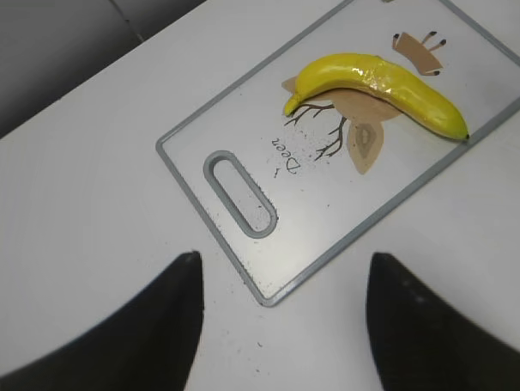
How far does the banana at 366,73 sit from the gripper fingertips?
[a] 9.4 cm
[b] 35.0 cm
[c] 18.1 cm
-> b
